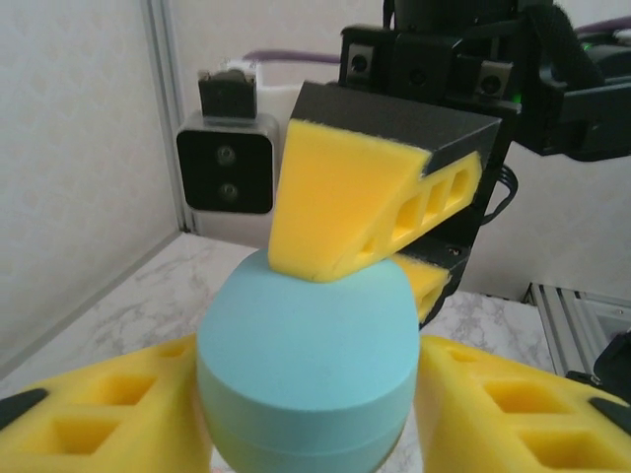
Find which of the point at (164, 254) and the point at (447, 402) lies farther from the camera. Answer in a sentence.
Of the point at (164, 254) and the point at (447, 402), the one with the larger depth is the point at (164, 254).
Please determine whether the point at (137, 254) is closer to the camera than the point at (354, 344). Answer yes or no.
no
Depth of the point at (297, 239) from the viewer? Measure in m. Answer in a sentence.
In this image, the depth of the point at (297, 239) is roughly 0.081 meters.
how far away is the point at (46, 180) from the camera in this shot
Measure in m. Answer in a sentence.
In this image, the depth of the point at (46, 180) is roughly 0.546 meters.
